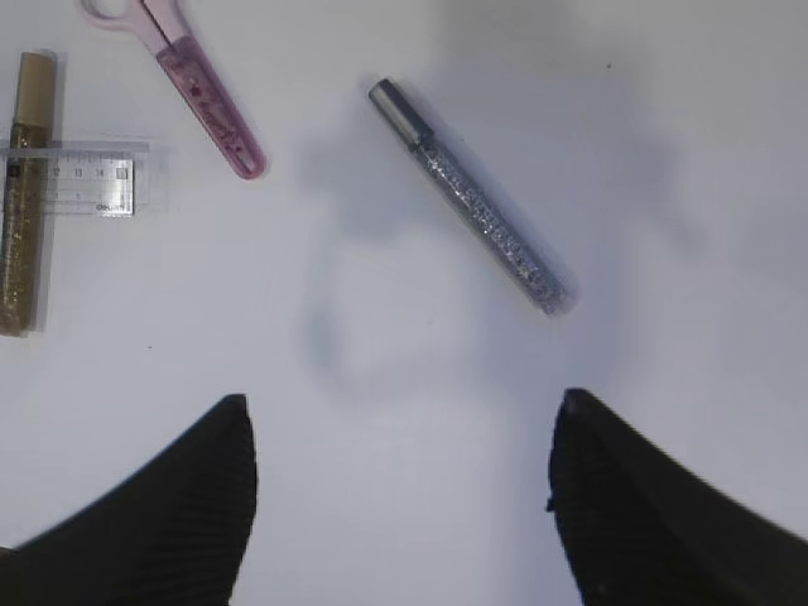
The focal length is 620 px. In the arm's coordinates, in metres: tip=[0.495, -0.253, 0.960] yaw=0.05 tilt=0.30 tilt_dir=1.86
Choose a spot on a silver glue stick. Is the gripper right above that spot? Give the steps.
Silver glue stick: at (474, 200)
Going straight down, the gripper lands at: (420, 286)
Offset right in the image ≈ 0.024 m
Offset up in the image ≈ 0.040 m
Image right, in the arm's axes = (cos(yaw), sin(yaw)) = (cos(0.05), sin(0.05)) = (0.999, 0.050)
Image up, in the arm's axes = (-sin(yaw), cos(yaw)) = (-0.050, 0.999)
Move = offset right × image right + offset up × image up = 0.024 × (0.999, 0.050) + 0.040 × (-0.050, 0.999) = (0.022, 0.041) m
New position = tip + move = (0.495, -0.253) + (0.022, 0.041) = (0.517, -0.212) m
Length of the move = √(0.022² + 0.041²) = 0.047 m
Lined up (within 0.02 m)? 0.047 ≥ 0.02, so no
